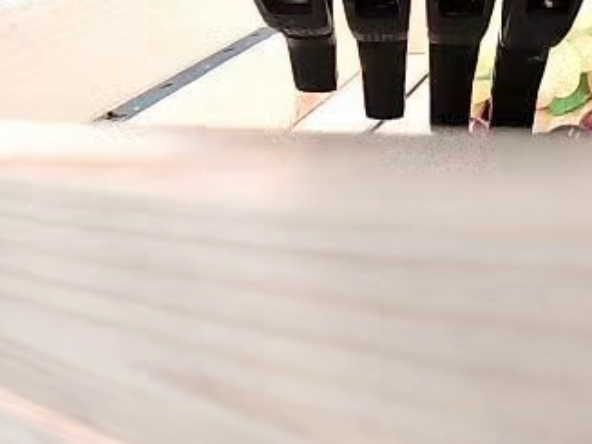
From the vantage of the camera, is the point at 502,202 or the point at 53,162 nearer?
the point at 502,202

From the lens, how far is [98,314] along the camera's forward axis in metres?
0.082

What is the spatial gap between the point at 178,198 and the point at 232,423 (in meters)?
0.039

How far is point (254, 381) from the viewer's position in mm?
73

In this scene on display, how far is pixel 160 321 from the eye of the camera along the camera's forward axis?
7.6 cm

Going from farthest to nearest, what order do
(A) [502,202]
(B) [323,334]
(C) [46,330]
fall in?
(C) [46,330], (B) [323,334], (A) [502,202]

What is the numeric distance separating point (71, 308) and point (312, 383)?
0.125 feet

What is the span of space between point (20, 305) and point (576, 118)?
273 mm

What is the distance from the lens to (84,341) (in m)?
0.090

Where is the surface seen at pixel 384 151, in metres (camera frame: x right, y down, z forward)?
(0.008, -0.006, 0.046)

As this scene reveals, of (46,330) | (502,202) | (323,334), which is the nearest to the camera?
(502,202)

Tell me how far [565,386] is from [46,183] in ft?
0.194

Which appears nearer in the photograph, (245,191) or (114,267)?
(245,191)

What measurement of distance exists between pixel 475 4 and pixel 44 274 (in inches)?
3.20

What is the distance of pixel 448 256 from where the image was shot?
0.044m

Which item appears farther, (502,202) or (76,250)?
(76,250)

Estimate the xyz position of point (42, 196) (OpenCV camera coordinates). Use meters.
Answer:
(-0.029, -0.003, 0.071)

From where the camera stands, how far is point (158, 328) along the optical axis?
7.7 centimetres

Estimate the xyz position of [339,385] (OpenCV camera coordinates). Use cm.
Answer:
(0.5, 1.8, 6.4)

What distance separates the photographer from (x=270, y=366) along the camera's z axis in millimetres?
69

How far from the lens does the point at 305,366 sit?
0.213 ft

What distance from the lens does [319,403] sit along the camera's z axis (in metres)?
0.068

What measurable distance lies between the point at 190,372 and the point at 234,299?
21 millimetres
